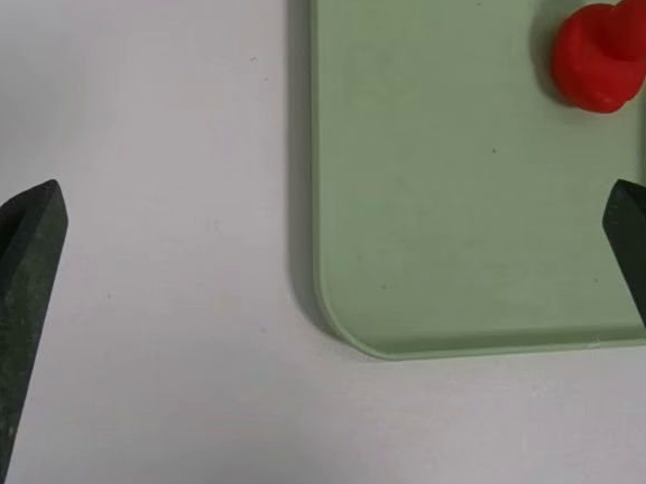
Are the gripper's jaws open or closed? Open
Let me check the distance from the surface at (x=112, y=90) to the point near (x=608, y=53). Roughly is fine. 21 centimetres.
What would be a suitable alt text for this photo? A gripper above a pale green tray holding a rounded red object on a white surface.
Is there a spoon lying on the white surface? No, there is no spoon on the white surface.
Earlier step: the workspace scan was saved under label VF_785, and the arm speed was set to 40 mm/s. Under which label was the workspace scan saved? VF_785
From where this photo was taken, how far away is the point near (x=608, y=53)? Roughly is fine. 31 centimetres.
